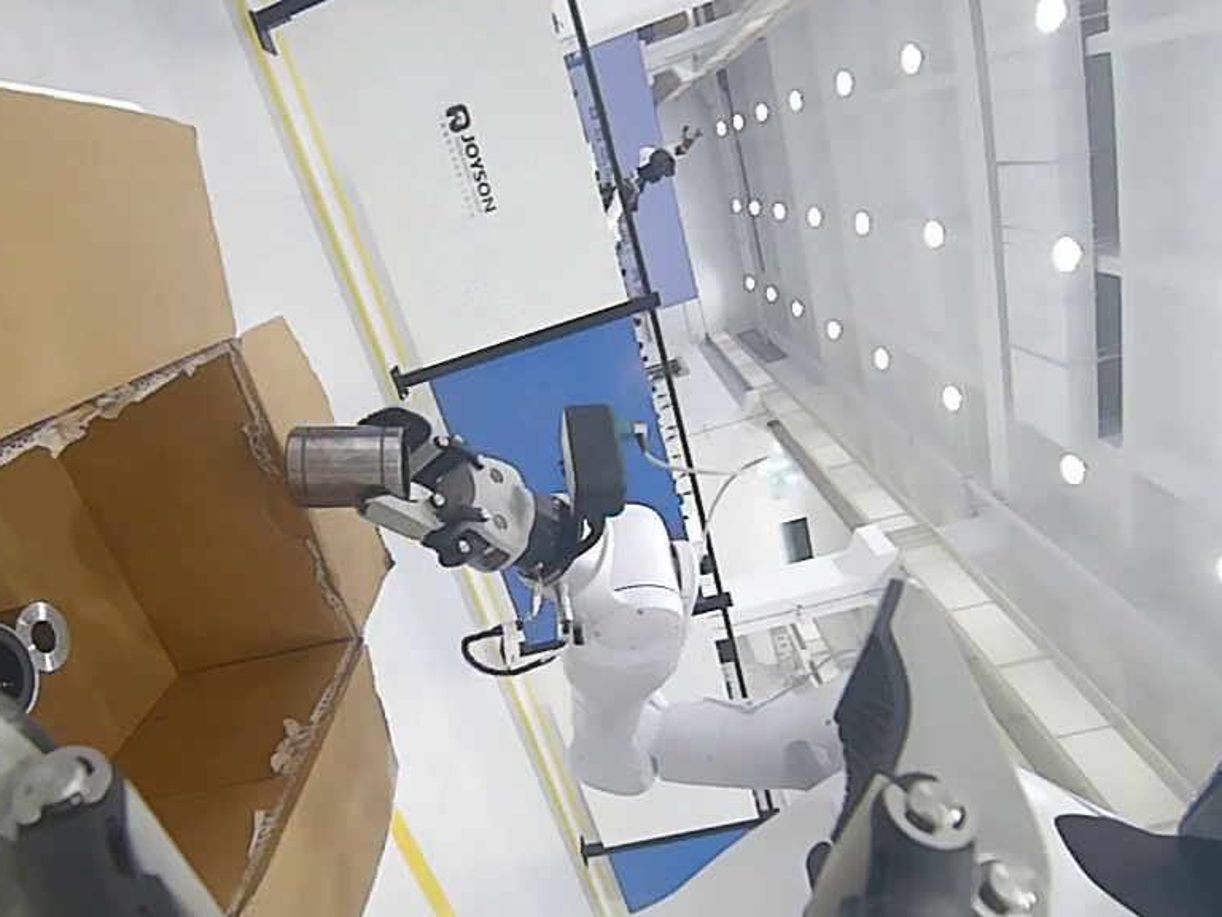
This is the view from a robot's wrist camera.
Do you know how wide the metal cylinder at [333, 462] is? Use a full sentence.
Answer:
Measured across, the metal cylinder at [333, 462] comes to 1.9 inches.
